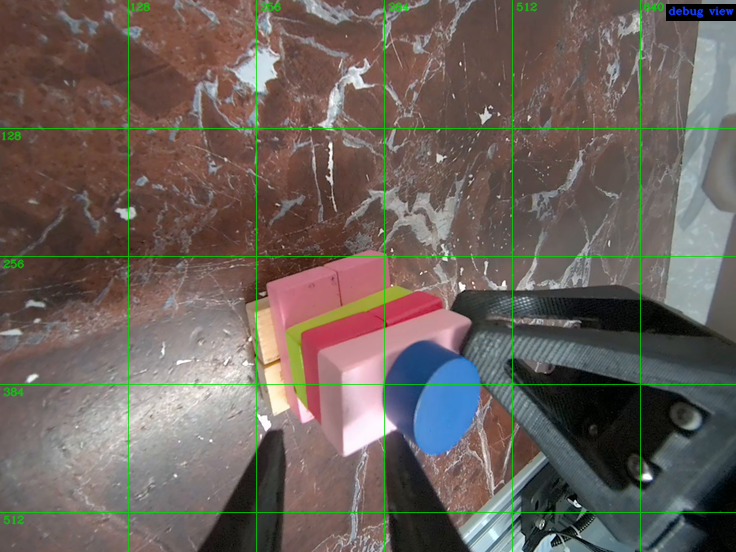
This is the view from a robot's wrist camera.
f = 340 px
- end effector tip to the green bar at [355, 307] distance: 6.2 cm.
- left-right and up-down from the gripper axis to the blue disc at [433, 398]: Right 2.9 cm, up 0.8 cm.
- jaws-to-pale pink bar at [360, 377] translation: Right 0.7 cm, up 1.1 cm, forward 1.7 cm.
